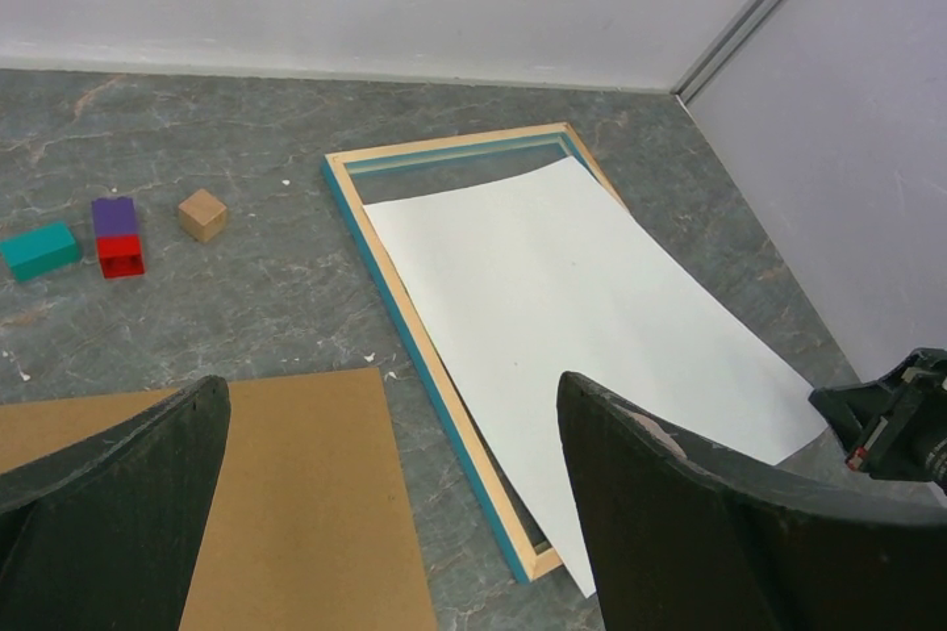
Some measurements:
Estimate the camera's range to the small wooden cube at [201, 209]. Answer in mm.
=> About 494 millimetres.
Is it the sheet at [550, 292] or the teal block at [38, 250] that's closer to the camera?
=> The teal block, by the look of it.
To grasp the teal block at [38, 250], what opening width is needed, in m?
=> 0.033 metres, roughly.
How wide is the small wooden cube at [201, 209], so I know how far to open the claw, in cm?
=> 3.8 centimetres
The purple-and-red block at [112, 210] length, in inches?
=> It's 2.6 inches long.
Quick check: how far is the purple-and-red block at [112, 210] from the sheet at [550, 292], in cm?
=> About 42.5 centimetres apart.
